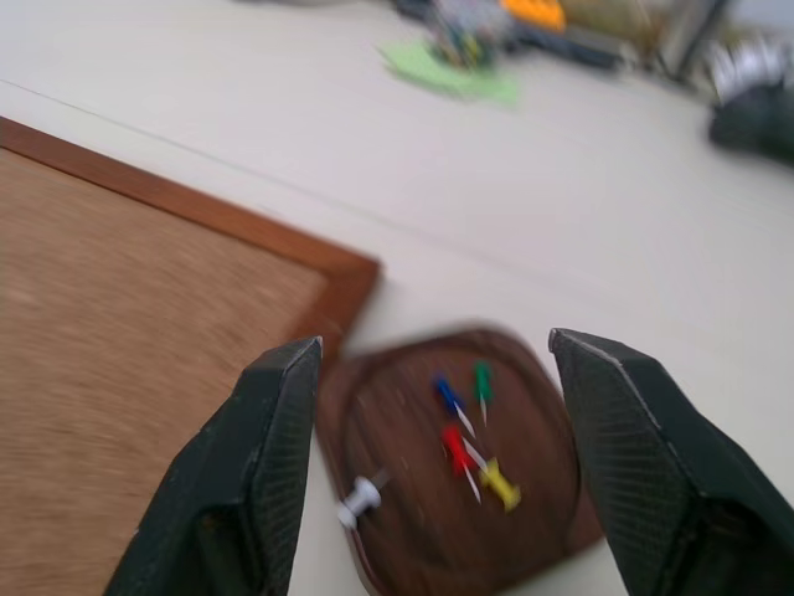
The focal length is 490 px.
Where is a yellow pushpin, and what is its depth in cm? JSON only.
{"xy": [499, 483], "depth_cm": 16.0}
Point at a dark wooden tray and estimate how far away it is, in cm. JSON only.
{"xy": [397, 520], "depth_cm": 15.0}
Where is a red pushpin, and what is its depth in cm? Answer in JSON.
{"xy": [457, 450], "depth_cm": 16.6}
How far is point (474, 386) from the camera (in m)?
0.19
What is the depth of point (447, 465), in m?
0.16
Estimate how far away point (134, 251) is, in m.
0.20
